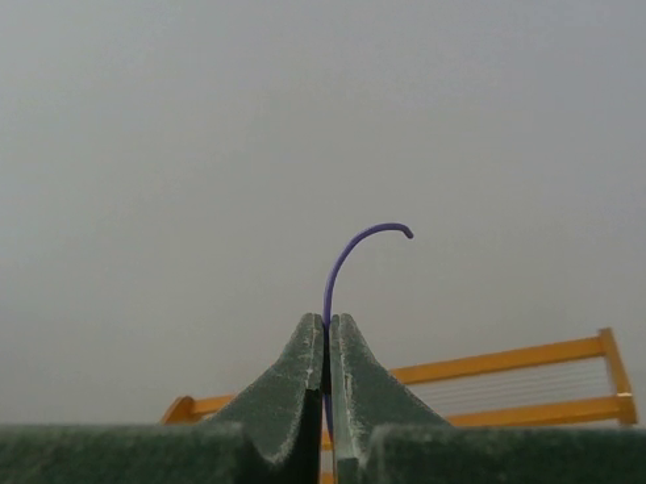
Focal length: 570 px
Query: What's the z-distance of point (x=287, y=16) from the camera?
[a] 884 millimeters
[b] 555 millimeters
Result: b
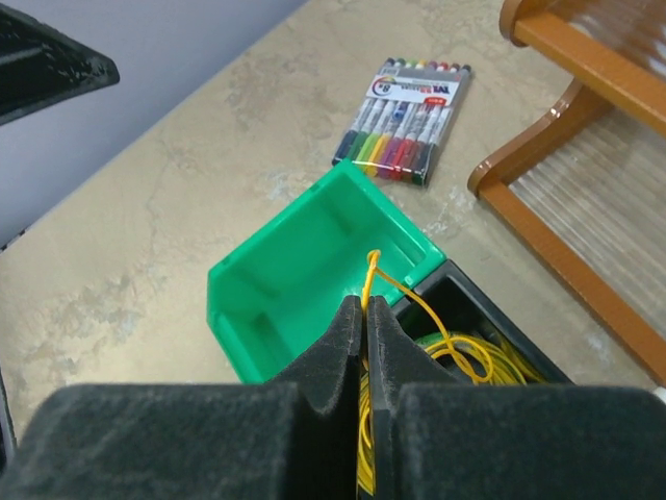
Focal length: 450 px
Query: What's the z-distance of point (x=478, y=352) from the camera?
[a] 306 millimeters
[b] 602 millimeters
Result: a
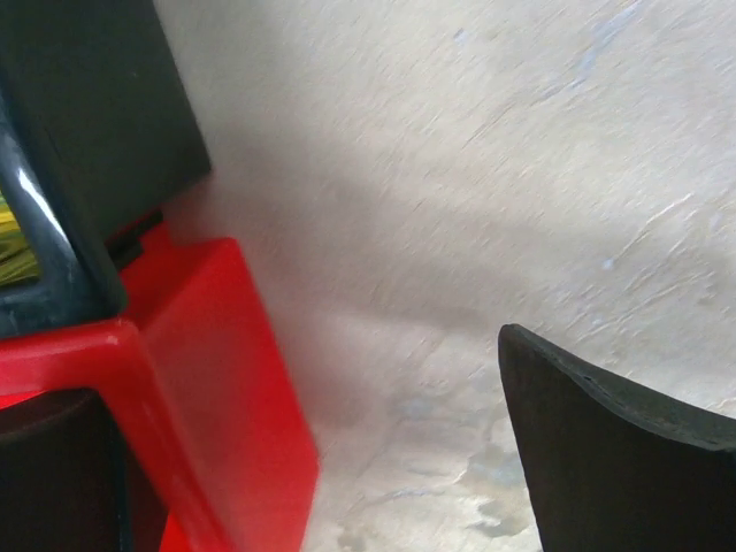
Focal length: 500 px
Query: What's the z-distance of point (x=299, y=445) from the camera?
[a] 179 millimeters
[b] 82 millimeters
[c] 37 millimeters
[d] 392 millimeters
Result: a
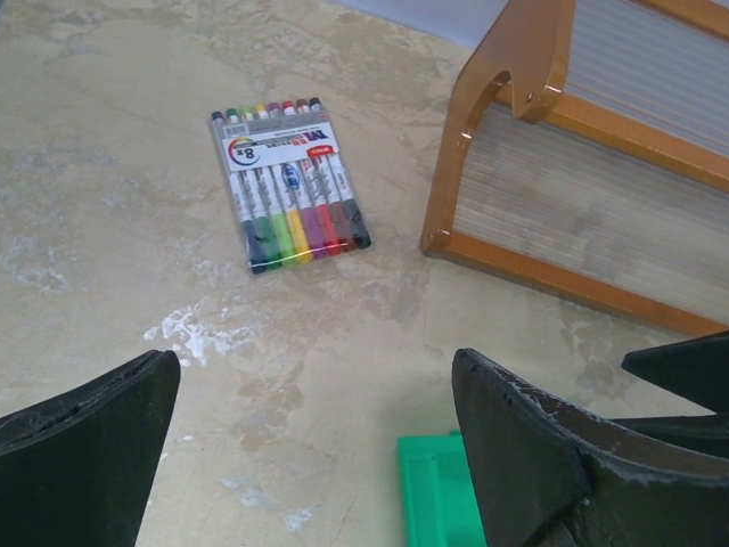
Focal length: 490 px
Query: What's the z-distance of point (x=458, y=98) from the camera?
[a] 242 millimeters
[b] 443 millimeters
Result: b
